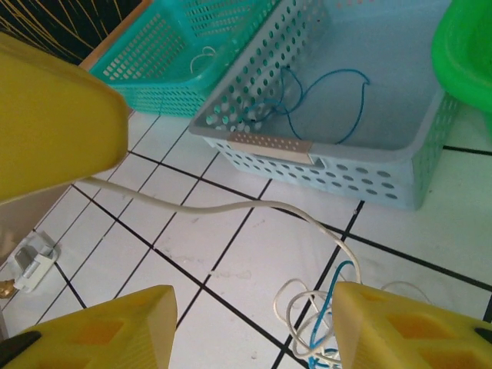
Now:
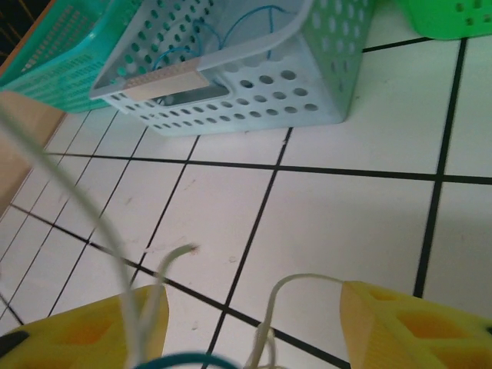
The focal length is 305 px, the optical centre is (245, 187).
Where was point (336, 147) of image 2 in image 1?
[404, 233]
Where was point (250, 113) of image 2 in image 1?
[332, 182]
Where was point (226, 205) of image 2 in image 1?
[293, 254]
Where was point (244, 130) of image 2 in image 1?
[318, 189]
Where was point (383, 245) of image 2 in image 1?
hidden
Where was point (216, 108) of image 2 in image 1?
[303, 170]
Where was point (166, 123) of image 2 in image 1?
[247, 163]
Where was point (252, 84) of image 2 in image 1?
[347, 169]
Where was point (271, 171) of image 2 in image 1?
[340, 236]
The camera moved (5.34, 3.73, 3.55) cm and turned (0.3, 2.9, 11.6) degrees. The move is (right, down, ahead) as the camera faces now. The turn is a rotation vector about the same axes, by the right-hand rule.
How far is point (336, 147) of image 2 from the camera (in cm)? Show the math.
Match in image 1: (404, 233)
Lens distortion: small
Corrected for the turn = (404, 233) rotated by (-0.3, -2.9, -11.6) degrees = (391, 203)
Shift in y = 203 - 147 = 56 px
Pixels from centre = 203 - 187 = 16 px
Depth = (focal length * move down - pixels from centre * move ahead) / shift = (305 * 3.73 - 16 * 3.55) / 56 = (1137.65 - 56.8) / 56 = 1080.85 / 56 = 19.3 cm
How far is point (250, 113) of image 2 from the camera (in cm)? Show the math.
Match in image 1: (332, 182)
Lens distortion: small
Corrected for the turn = (332, 182) rotated by (-0.3, -2.9, -11.6) degrees = (313, 168)
Shift in x = 313 - 250 = 63 px
Pixels from centre = 313 - 245 = 68 px
Depth = (focal length * move right - pixels from centre * move ahead) / shift = (305 * 5.34 - 68 * 3.55) / 63 = (1628.7 - 241.4) / 63 = 1387.3 / 63 = 22.0 cm
